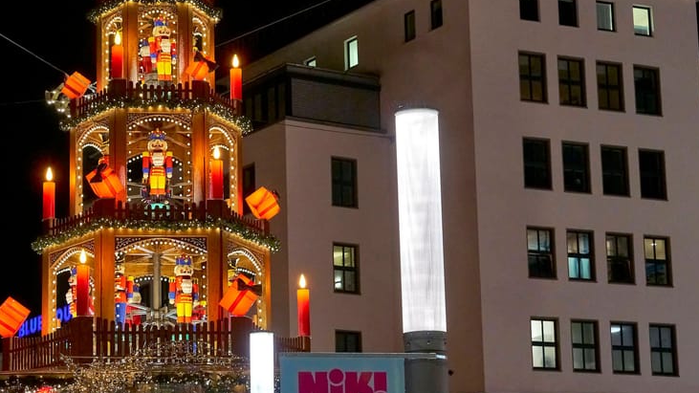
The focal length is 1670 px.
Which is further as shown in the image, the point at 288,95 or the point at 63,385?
the point at 288,95

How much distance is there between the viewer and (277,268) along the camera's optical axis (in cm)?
5298

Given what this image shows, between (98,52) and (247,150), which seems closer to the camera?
(98,52)

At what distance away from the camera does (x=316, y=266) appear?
175 ft

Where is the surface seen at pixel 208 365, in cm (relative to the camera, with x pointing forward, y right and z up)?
(3148, -266, -320)

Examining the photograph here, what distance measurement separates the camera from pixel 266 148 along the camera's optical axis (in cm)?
5447

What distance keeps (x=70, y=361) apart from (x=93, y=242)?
3.85 meters

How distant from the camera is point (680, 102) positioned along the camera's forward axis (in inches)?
2258

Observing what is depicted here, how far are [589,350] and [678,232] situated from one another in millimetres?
5425

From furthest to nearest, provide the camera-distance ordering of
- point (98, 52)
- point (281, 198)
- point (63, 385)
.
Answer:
point (281, 198) > point (98, 52) > point (63, 385)

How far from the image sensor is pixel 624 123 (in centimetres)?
5603

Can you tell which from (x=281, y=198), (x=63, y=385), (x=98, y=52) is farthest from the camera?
(x=281, y=198)

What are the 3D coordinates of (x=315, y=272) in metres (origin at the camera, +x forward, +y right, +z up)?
(53.28, -1.10, -2.41)

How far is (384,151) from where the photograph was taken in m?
56.0

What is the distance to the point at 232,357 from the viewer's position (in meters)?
32.1

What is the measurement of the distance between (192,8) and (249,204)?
4767 mm

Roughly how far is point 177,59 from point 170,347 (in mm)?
8215

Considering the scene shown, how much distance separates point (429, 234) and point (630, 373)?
4442 cm

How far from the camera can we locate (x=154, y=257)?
125 feet

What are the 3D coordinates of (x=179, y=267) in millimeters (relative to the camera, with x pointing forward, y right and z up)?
(36955, -3779, -1574)

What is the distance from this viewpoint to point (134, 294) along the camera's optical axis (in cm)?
4021

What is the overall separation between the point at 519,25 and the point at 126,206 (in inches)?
885
